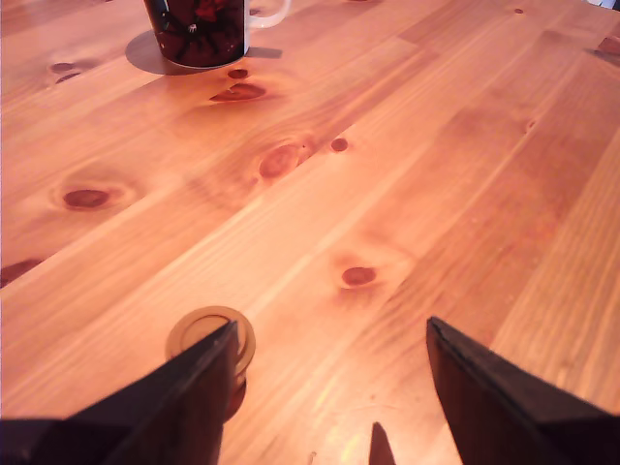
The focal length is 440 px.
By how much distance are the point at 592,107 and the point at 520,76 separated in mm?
56

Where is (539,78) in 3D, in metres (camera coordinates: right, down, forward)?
(0.176, -0.118, 0.338)

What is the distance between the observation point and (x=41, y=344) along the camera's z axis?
0.182 m

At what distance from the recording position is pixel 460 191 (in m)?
0.252

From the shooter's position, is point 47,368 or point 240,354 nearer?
point 240,354

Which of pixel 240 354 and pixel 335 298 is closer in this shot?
pixel 240 354

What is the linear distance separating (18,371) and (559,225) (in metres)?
0.263

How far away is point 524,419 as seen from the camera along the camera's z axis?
0.079 m

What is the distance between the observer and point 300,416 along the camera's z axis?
0.547ft

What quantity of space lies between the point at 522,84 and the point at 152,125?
268mm

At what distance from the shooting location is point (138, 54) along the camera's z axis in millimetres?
341

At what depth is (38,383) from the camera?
17.1cm

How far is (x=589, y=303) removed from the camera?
20.4 centimetres

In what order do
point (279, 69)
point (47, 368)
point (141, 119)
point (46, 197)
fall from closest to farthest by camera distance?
point (47, 368), point (46, 197), point (141, 119), point (279, 69)

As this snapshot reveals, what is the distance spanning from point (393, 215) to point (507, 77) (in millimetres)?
182

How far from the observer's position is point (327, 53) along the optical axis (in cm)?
35.3

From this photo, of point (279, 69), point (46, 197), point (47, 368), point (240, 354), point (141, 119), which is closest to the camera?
point (240, 354)

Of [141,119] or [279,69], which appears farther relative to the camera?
[279,69]

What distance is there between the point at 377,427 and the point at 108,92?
0.275 m

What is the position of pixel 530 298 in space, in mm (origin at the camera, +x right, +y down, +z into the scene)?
(103, 31, 205)

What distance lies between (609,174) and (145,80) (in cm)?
31.1

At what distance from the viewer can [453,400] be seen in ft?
0.360

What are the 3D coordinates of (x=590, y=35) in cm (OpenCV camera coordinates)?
(25.2, -17.7, 39.4)
